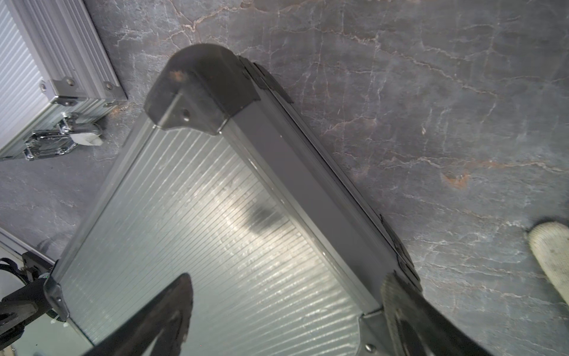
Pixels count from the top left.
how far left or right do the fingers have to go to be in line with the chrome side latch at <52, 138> left 29.5 cm
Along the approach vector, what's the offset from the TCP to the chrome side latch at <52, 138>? about 17.5 cm
